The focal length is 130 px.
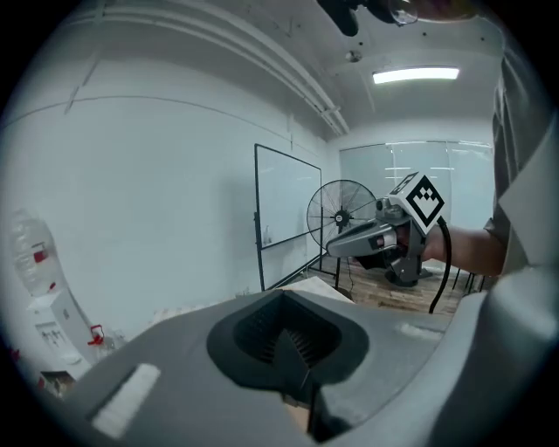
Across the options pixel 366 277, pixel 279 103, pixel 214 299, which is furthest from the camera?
pixel 366 277

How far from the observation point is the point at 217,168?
3.334 ft

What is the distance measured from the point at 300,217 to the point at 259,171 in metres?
0.689

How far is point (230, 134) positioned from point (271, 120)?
658 millimetres

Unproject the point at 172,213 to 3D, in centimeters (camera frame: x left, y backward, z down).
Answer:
(77.5, -79.9, -8.9)

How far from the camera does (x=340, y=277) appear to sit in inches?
71.36

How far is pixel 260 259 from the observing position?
1.076 meters

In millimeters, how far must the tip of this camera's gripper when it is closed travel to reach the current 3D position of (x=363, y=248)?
129

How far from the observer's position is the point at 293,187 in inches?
52.38

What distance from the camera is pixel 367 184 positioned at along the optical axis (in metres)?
2.063

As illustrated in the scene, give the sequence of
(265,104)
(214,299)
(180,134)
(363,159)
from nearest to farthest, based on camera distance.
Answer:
(180,134), (214,299), (265,104), (363,159)

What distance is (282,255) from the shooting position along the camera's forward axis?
1.654 meters

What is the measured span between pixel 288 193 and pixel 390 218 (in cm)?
115.9

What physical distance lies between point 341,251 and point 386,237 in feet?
0.221

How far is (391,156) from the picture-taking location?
1675 millimetres

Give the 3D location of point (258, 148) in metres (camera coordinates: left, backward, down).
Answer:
(0.166, -0.973, -0.626)

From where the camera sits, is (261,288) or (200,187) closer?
(200,187)

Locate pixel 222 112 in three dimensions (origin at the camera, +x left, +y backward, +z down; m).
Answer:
(0.535, -0.947, -1.067)

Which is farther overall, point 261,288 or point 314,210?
point 314,210

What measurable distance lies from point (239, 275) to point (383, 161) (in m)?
2.780

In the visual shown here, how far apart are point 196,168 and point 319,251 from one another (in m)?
2.216

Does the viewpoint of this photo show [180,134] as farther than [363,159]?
No

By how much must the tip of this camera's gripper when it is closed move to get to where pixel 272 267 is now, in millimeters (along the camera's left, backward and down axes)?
(86, -1434, 454)

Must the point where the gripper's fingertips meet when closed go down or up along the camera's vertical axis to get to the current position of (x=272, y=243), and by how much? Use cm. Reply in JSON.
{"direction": "down", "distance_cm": 9.9}

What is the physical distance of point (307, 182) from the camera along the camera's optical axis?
4.948 ft

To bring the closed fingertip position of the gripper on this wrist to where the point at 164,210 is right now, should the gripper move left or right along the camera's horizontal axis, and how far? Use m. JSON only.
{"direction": "left", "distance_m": 0.821}

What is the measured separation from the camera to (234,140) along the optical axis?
3.561ft
